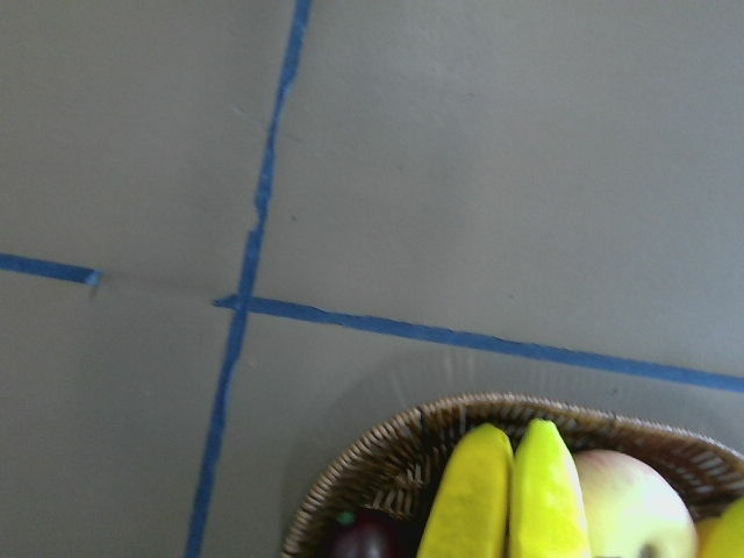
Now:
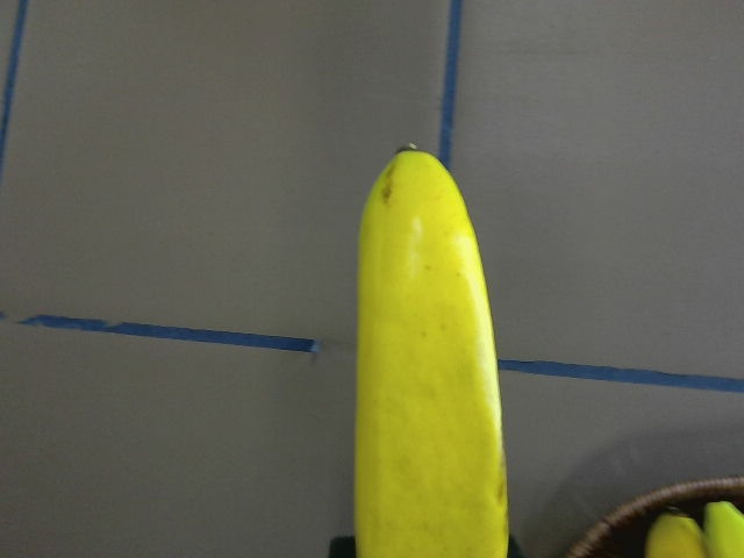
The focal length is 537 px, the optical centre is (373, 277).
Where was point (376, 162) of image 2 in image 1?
[201, 51]
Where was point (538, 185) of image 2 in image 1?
[397, 113]
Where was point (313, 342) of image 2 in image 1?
[92, 272]
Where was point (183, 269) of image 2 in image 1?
out of view
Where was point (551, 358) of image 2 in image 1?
[384, 319]
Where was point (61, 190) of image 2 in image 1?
out of view
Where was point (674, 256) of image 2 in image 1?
[533, 217]
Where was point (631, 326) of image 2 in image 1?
[477, 290]
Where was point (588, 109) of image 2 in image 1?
[466, 31]
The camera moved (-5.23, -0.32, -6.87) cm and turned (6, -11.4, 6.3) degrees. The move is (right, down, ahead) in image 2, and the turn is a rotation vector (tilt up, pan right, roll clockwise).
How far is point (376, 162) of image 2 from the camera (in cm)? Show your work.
Same point in image 1: (201, 51)
Lens distortion: small
Corrected for the turn = (201, 51) rotated by (-6, 11.4, -6.3) degrees = (298, 136)
Disparity in x = 298 - 376 = -78 px
Pixels from centre = 298 - 373 = -75 px
Depth = (focal length * move right - pixels from centre * move ahead) / disparity = (537 * (-5.23) - (-75) * (-6.87)) / (-78) = (-2808.51 - 515.25) / (-78) = -3323.76 / (-78) = 42.6 cm
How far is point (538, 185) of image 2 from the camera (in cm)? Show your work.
Same point in image 1: (397, 113)
Lens distortion: small
Corrected for the turn = (397, 113) rotated by (-6, 11.4, -6.3) degrees = (489, 162)
Disparity in x = 489 - 538 = -49 px
Pixels from centre = 489 - 373 = 116 px
Depth = (focal length * move right - pixels from centre * move ahead) / disparity = (537 * (-5.23) - 116 * (-6.87)) / (-49) = (-2808.51 - (-796.92)) / (-49) = -2011.59 / (-49) = 41.1 cm
